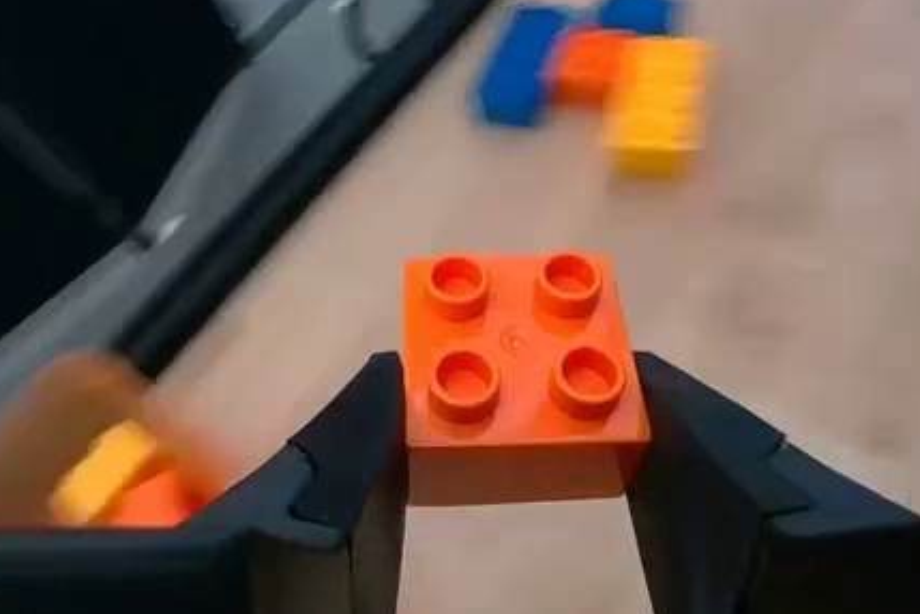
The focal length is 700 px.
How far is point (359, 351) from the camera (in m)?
0.289
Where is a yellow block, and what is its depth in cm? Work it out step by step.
Location: (657, 93)
Endpoints: (612, 101), (699, 109)
Apparent size = sqrt((699 - 612)^2 + (109 - 101)^2) = 87 px
True size ≈ 3.6 cm
Distance from the camera = focal length * true size / apparent size = 700 * 3.6 / 87 = 29.0 cm
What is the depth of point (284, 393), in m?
0.286
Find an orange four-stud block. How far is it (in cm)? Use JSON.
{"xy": [528, 430], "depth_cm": 9.1}
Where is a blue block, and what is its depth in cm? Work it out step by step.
Location: (509, 93)
Endpoints: (491, 54), (544, 71)
Apparent size = sqrt((544 - 491)^2 + (71 - 54)^2) = 56 px
True size ≈ 2.7 cm
Distance from the camera = focal length * true size / apparent size = 700 * 2.7 / 56 = 33.8 cm
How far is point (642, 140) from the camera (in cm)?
29.0
